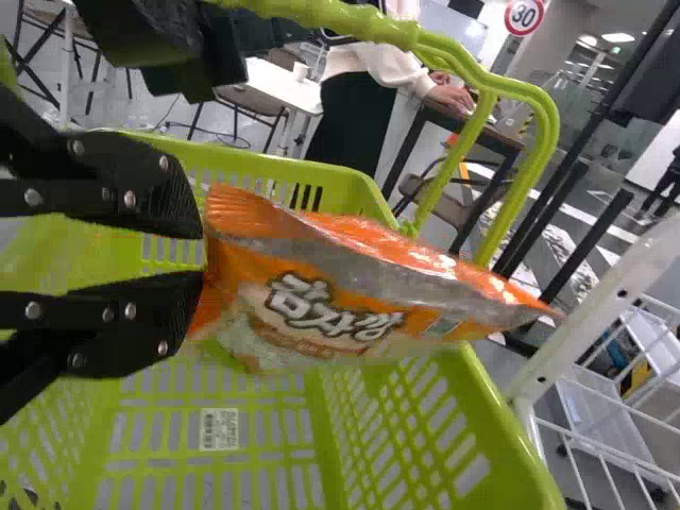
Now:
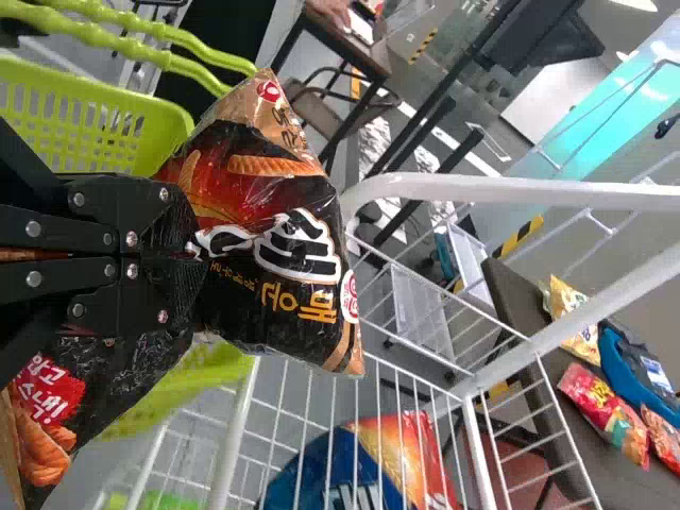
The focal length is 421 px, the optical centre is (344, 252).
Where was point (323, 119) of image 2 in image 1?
[447, 208]
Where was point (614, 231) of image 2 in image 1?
out of view
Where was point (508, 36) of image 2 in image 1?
[643, 86]
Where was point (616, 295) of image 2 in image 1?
out of view
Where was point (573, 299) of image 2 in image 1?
out of view
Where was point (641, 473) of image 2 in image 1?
out of view
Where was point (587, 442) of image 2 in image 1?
out of view
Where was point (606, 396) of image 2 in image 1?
out of view
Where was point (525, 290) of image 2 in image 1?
out of view
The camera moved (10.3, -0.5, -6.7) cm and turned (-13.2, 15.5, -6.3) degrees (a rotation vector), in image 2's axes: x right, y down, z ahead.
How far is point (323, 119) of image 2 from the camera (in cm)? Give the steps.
In image 1: (447, 208)
Lens distortion: small
Without the rotation = (447, 208) rotated by (13.2, -15.5, 6.3) degrees = (343, 114)
Disparity in x = 343 − 323 = 20 px
Pixels from centre = 343 − 344 = -1 px
Depth = (focal length × move right − pixels from centre × move ahead) ÷ disparity = (421 × 10.3 − (-1) × (-6.7)) ÷ 20 = (4336.3 − 6.7) ÷ 20 = 4329.6 ÷ 20 = 216.5 cm
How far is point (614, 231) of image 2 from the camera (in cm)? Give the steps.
In image 1: out of view, so can't triangulate
Depth by eye ≈ 152.0 cm
